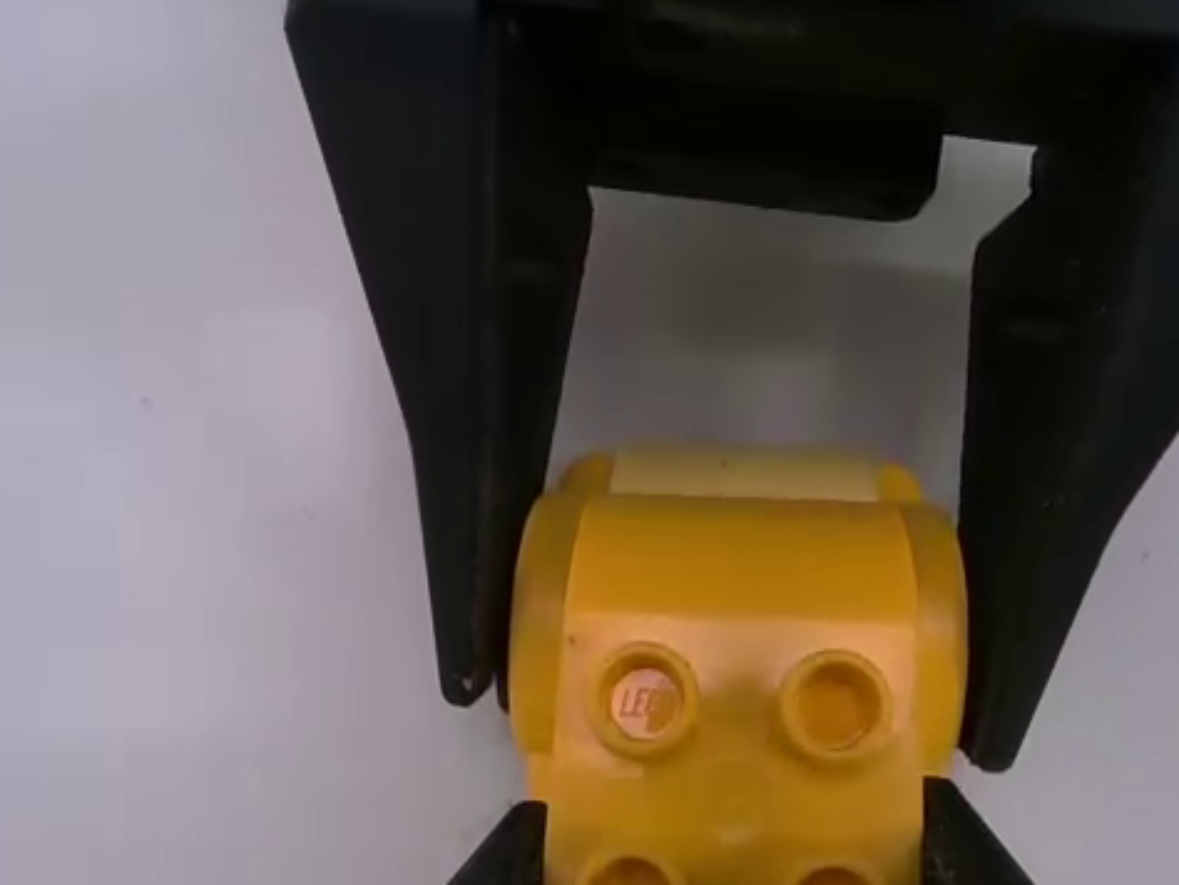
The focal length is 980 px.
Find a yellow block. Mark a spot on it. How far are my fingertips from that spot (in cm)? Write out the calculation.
Where the fingertips would meet: pixel (707, 851), depth ≈ 9.5 cm
Yellow block: pixel (739, 637), depth ≈ 8.7 cm
Ahead = object depth - fingertip depth = 8.7 - 9.5 = -0.8 cm
Right of the fingertips ≈ 0.3 cm
Down from the fingertips ≈ -2.2 cm
Distance = sqrt(ahead^2 + right^2 + down^2) = sqrt((-0.8)^2 + 0.3^2 + (-2.2)^2) = 2.4 cm
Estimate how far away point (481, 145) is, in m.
0.093
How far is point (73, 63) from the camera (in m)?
0.182
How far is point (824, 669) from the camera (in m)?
0.085
